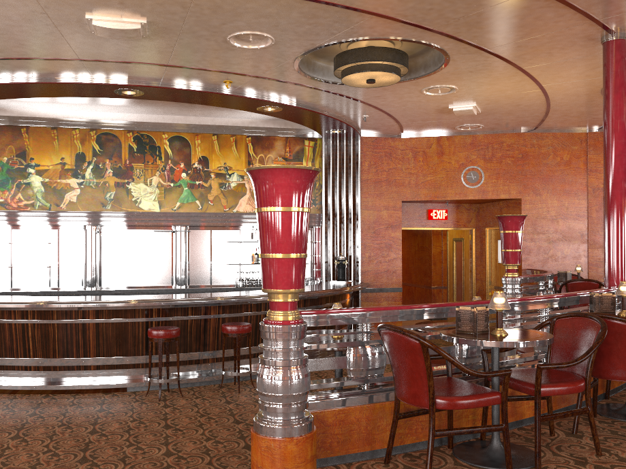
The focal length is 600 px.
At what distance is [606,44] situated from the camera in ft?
18.7

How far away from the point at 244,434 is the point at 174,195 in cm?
555

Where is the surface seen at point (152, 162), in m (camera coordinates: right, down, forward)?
(-2.64, -1.18, 9.88)

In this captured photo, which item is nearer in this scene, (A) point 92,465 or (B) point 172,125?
(A) point 92,465

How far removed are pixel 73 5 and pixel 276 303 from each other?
3.41 m

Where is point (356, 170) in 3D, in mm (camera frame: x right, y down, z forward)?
(750, -1102, 10438)

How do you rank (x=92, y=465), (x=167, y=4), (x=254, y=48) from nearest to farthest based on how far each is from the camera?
(x=92, y=465)
(x=167, y=4)
(x=254, y=48)

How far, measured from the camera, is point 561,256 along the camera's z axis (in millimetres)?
10197

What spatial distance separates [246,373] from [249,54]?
3475 mm

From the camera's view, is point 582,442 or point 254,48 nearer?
point 582,442

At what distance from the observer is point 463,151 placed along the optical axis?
34.2 ft

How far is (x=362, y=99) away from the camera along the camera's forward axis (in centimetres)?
807

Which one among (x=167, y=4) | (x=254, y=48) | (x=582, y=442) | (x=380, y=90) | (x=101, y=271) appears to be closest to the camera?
(x=582, y=442)

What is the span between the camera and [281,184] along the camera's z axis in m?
2.91

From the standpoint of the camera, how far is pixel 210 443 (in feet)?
16.4

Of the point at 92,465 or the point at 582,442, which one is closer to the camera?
the point at 582,442

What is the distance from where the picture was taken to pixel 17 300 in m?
6.72

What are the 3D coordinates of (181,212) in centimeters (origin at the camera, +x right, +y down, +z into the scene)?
(-218, -37, 997)

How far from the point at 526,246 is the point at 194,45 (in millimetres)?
6699

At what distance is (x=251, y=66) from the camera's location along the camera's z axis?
21.6ft

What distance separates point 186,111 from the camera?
9605mm

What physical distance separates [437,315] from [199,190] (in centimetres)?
691

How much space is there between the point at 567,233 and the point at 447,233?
2.63m
